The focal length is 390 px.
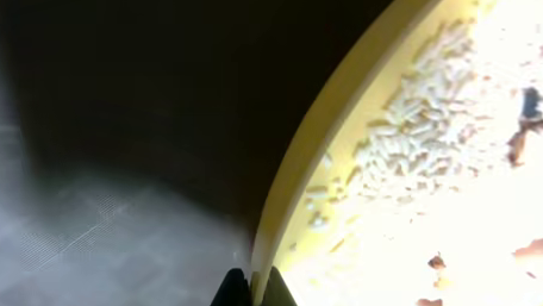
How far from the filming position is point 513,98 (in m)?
0.107

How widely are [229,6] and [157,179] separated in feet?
0.146

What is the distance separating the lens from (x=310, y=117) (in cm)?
9.7

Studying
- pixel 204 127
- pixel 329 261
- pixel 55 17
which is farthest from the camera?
pixel 329 261

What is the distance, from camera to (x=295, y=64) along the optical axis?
0.094 metres

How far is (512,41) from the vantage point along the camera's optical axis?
0.099 meters

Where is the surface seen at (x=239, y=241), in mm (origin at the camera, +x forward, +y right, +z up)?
(113, -10, -26)

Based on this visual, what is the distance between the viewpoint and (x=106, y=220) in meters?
0.096

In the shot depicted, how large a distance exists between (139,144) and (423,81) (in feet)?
0.231

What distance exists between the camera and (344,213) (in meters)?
0.108

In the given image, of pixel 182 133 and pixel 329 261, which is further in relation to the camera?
pixel 329 261

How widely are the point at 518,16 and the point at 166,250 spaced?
0.108 meters

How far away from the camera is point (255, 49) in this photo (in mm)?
89

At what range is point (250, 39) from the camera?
8.8cm

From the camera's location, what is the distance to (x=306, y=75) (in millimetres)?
96

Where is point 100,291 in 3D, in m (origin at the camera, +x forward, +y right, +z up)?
(0.105, -0.048, -0.039)

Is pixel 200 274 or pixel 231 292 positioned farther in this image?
pixel 200 274

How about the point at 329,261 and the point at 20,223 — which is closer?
the point at 20,223

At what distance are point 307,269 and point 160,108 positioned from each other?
62 millimetres

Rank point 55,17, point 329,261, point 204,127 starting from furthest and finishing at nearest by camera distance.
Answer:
point 329,261 > point 204,127 > point 55,17

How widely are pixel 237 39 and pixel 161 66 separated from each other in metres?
0.018

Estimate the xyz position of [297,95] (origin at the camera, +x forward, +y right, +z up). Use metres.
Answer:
(0.098, 0.006, 0.014)

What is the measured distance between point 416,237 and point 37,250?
0.106 metres
